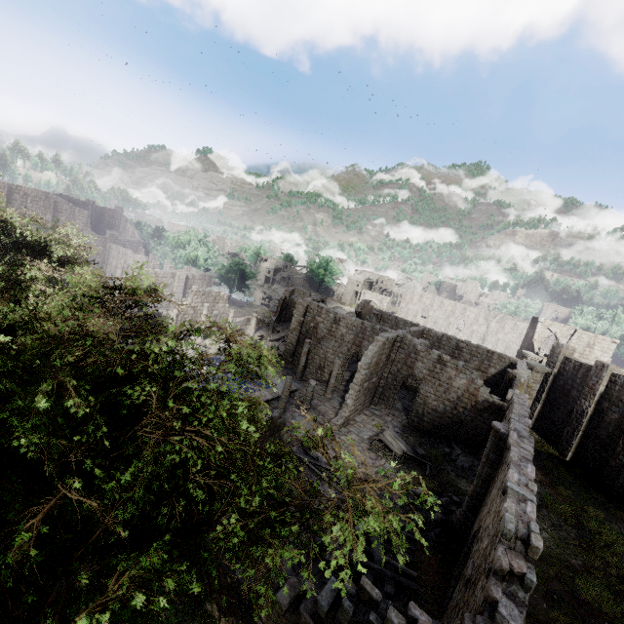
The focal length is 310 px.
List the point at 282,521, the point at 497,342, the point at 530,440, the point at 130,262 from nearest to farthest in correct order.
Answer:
the point at 282,521 → the point at 530,440 → the point at 130,262 → the point at 497,342

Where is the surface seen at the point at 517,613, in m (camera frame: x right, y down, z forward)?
(4.33, 6.37, 6.58)

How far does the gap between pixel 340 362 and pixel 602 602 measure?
18.7 metres

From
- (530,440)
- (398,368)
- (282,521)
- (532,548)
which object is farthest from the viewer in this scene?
(398,368)

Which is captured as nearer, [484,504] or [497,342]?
[484,504]

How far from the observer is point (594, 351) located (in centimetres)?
3366

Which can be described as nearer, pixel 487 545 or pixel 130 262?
pixel 487 545

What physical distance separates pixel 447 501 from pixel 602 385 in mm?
17331

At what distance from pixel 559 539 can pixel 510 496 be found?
42.9ft

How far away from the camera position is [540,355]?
35688mm

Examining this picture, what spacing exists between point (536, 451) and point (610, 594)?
13587 mm

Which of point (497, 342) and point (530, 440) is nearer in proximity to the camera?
point (530, 440)

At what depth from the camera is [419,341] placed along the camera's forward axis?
25703 mm

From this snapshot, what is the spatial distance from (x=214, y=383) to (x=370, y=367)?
753 inches

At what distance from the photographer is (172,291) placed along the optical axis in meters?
43.8

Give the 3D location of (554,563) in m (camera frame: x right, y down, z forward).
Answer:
(11.83, 12.26, 15.23)

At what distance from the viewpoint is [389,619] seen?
689 cm

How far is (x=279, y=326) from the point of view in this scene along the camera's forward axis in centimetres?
4319

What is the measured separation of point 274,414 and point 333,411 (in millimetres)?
11273

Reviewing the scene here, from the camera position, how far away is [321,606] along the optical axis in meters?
7.96

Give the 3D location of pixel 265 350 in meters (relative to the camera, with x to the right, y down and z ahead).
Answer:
(-0.95, 0.79, 6.40)

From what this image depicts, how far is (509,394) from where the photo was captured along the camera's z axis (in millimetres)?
22328

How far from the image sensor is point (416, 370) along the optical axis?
25922 millimetres
